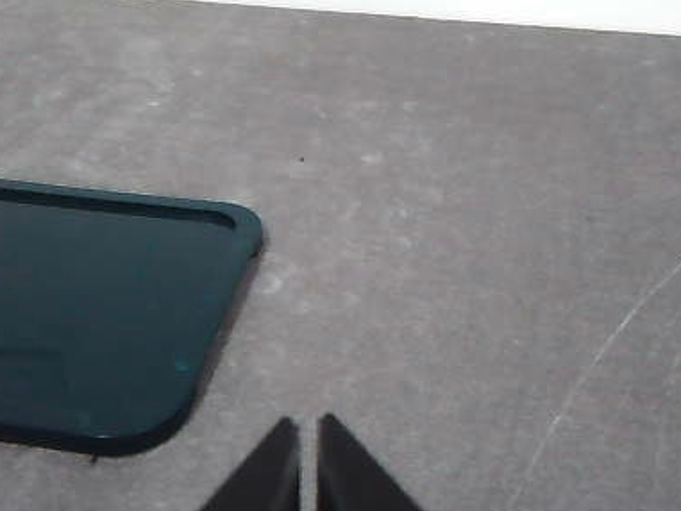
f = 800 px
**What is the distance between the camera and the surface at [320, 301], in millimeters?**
Approximately 351 millimeters.

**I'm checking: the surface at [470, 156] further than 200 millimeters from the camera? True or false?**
true

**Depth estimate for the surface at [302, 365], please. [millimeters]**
Depth: 315 millimeters.

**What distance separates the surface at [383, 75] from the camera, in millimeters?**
Looks like 581 millimeters.

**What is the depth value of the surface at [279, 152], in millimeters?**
Roughly 470 millimeters.

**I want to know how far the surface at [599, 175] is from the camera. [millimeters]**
Maybe 463 millimeters.

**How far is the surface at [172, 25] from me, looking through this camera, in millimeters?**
About 657 millimeters from the camera.

